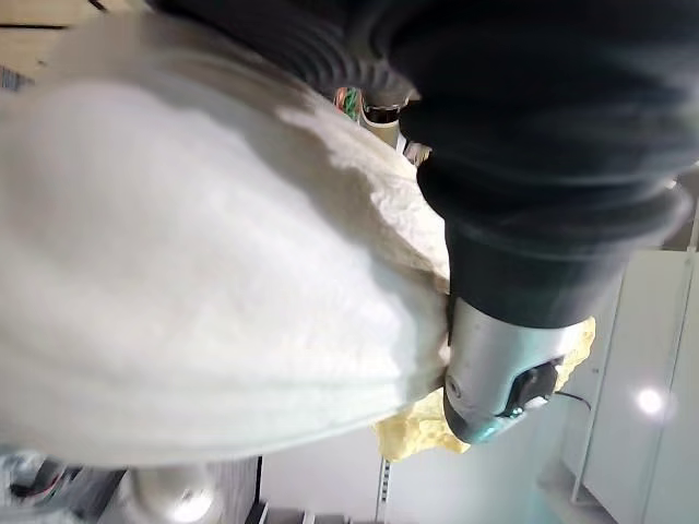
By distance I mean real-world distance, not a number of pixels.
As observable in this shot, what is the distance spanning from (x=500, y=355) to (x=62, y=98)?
109 mm

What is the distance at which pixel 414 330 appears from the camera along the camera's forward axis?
3.54 inches

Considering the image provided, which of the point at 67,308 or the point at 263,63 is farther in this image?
the point at 263,63

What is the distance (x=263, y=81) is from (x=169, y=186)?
0.036m

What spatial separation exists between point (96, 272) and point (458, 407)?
97 mm

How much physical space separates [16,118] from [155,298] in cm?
4.2

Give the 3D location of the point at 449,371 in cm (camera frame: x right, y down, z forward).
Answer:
(2.7, 2.9, 9.8)

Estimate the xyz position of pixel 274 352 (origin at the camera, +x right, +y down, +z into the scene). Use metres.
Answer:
(-0.019, 0.018, 0.073)

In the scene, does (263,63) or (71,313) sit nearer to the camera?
(71,313)

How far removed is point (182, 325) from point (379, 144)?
0.259 ft

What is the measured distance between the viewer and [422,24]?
55 mm

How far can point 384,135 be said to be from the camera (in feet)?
0.463

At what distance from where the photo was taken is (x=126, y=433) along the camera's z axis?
69 mm

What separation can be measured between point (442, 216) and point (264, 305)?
0.044 m

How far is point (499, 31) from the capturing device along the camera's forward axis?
48mm

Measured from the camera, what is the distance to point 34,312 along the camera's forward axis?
0.060 metres

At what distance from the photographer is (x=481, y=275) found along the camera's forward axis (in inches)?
3.03

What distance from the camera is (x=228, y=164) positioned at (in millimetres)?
72

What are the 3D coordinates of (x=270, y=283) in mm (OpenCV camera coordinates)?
(-20, 2, 74)

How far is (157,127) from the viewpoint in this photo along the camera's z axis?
0.219 feet
